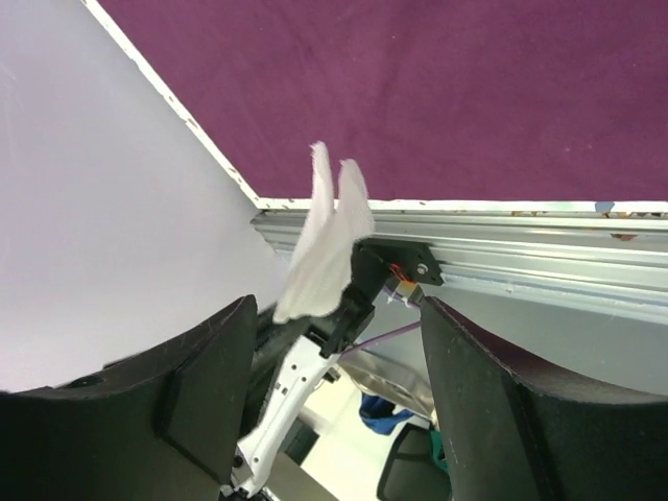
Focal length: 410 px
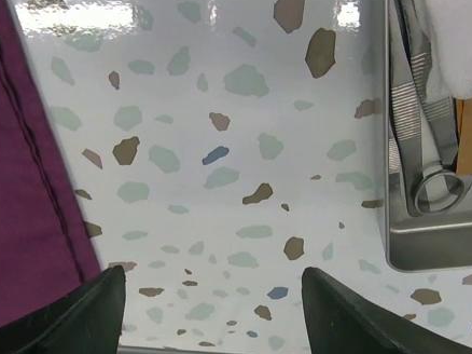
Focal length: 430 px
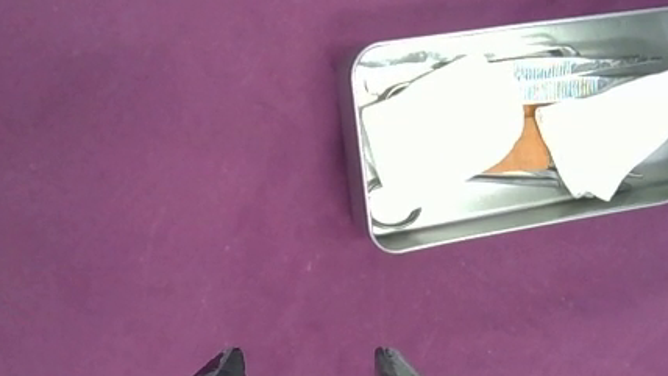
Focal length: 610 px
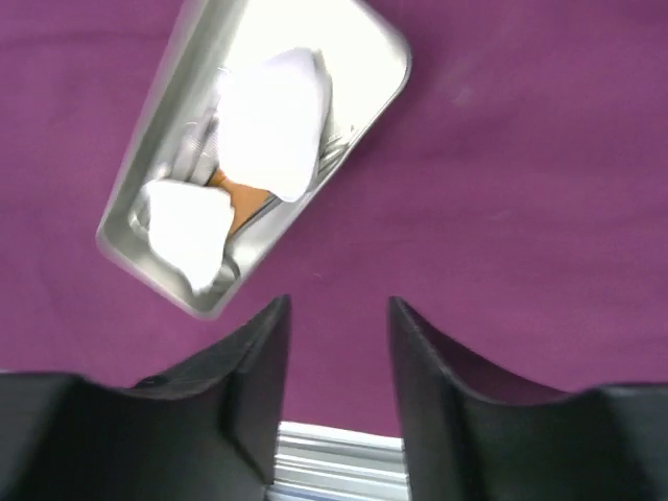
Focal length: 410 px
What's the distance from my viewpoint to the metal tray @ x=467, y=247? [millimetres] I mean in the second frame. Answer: 223mm
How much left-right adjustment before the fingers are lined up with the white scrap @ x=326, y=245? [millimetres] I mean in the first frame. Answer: Left 4mm
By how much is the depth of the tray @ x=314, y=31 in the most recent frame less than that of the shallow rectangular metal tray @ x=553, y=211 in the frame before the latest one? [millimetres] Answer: 119mm
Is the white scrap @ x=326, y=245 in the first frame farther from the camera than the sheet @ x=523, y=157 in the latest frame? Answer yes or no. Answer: No
